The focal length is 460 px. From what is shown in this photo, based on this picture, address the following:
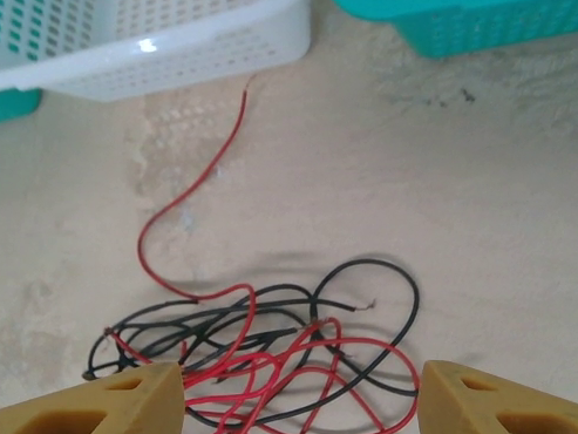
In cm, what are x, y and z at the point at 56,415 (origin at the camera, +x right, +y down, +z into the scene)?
(-3.6, 3.1, 7.3)

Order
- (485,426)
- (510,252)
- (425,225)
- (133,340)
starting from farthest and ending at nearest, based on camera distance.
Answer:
1. (133,340)
2. (425,225)
3. (510,252)
4. (485,426)

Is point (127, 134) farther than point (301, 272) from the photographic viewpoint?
Yes

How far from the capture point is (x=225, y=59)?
12.43 inches

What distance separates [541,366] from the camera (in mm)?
250

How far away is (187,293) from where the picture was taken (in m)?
0.336

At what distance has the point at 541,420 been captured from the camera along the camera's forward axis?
7.1 cm

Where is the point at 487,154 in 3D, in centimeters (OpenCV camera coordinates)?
(12.4, -3.9, 28.6)

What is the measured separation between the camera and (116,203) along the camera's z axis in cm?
37.8

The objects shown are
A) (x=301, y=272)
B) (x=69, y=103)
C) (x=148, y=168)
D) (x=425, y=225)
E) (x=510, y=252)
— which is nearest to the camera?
(x=510, y=252)

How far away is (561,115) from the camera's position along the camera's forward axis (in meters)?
0.276

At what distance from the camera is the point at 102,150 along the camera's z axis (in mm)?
396

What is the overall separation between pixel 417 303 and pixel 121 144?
0.270 meters

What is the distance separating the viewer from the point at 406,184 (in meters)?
0.299

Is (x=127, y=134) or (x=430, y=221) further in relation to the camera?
(x=127, y=134)

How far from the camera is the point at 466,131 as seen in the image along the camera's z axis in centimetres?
29.3

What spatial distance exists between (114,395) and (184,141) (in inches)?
12.20

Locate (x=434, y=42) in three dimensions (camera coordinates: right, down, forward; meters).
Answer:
(0.088, -0.106, 0.277)

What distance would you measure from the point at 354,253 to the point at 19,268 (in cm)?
29.2

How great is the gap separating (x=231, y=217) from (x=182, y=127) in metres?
0.091

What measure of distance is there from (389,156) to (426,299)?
0.316ft

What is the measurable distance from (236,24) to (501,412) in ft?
0.743

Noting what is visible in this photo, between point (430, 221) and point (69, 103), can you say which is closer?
point (430, 221)
